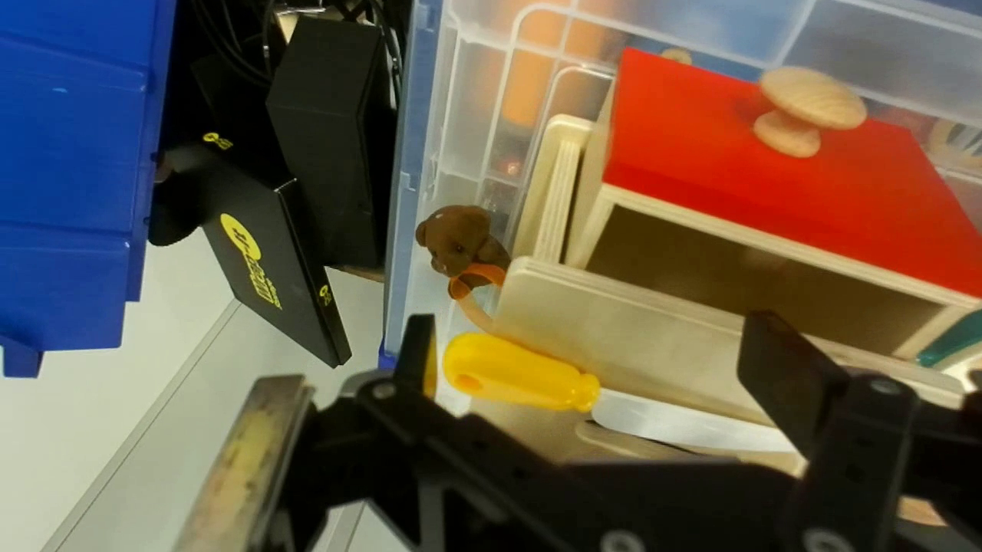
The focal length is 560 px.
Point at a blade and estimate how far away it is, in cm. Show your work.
Location: (632, 415)
Edge pixels: (594, 406), (791, 451)
Apparent size = sqrt((791 - 594)^2 + (451 - 406)^2) = 202 px
True size ≈ 7.2 cm
Depth = focal length * true size / apparent size = 560 * 7.2 / 202 = 20.0 cm
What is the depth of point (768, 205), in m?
0.168
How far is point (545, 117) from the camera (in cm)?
26.5
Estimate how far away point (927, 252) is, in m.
0.165
